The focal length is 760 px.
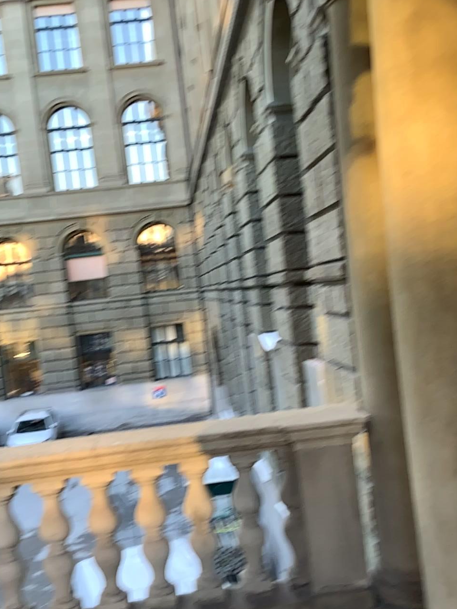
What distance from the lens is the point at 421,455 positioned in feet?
9.33

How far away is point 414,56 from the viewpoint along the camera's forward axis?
2.78 metres

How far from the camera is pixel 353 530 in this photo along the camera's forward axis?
3531mm

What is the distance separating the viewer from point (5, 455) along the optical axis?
11.3ft

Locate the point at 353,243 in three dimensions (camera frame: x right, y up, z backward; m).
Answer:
(0.58, 0.28, -3.54)

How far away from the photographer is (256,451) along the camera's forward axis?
3496 millimetres

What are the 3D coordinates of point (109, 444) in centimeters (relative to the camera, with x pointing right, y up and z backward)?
(-54, -64, -347)

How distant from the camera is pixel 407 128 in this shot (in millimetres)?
2807

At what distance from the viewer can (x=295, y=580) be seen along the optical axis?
11.5 feet

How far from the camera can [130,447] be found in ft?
11.3

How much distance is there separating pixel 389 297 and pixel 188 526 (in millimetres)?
1406

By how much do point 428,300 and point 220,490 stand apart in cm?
139

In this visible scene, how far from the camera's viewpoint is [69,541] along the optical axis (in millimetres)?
3485

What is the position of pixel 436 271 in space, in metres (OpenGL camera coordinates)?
(0.75, 0.12, -2.77)
